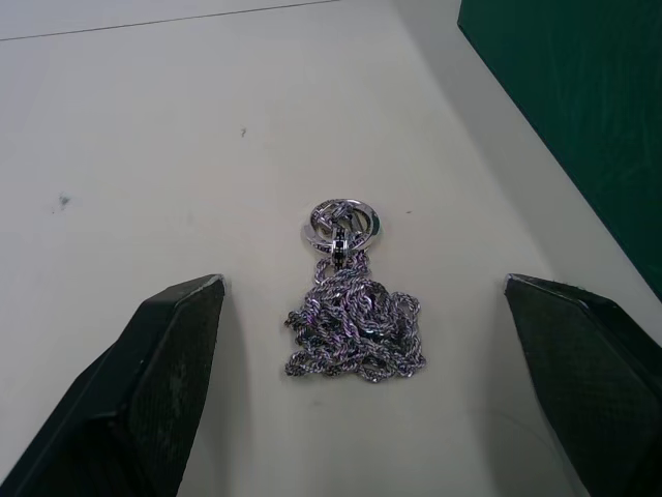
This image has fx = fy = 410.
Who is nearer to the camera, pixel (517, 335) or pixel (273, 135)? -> Pixel (517, 335).
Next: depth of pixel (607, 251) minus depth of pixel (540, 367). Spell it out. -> One inch.
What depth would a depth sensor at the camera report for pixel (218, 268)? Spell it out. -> Four inches.
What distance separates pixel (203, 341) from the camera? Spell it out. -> Four inches.
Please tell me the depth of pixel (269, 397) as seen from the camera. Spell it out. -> Four inches.
